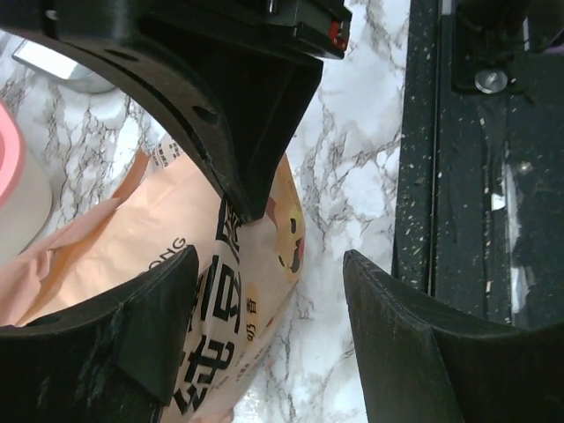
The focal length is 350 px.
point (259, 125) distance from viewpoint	14.1 centimetres
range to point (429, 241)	30.9 centimetres
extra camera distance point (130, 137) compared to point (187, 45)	28.8 centimetres
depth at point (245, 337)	16.4 centimetres
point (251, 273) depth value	17.6 centimetres
